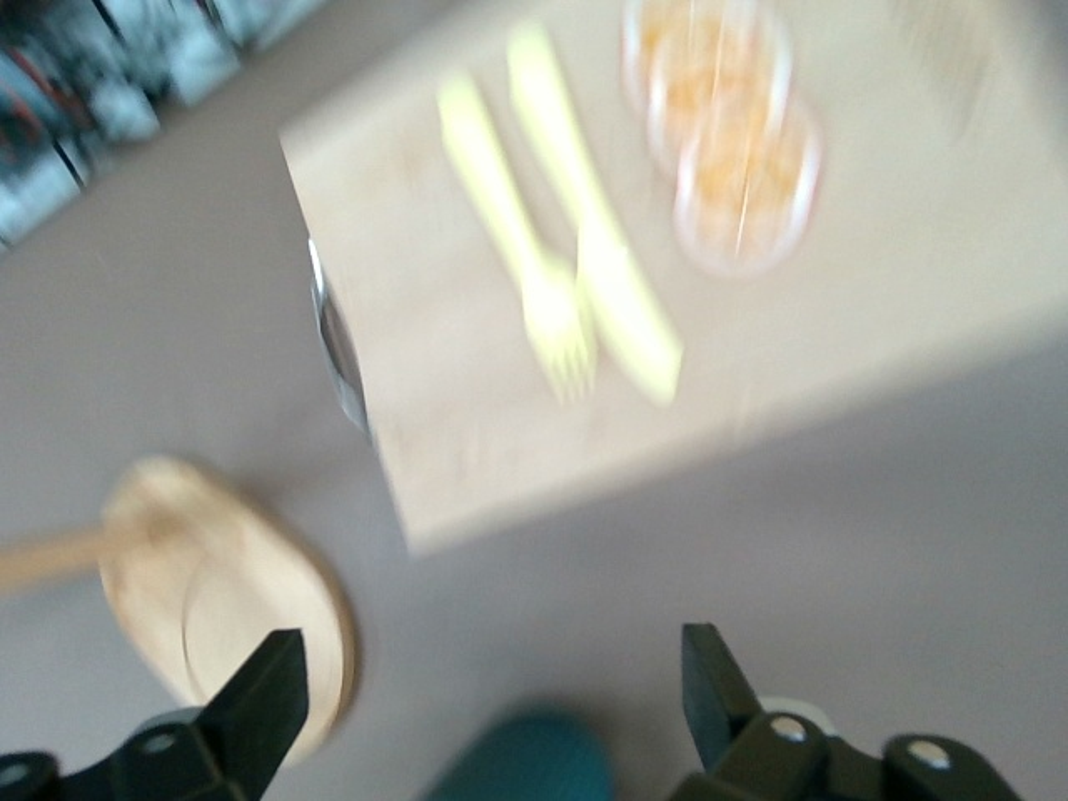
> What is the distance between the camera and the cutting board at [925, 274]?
The depth is 25.5 cm.
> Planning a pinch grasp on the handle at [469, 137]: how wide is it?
I'd estimate 2.3 cm.
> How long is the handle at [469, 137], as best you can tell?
About 10.9 cm, I think.
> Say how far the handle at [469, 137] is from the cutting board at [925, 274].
roughly 21.4 cm
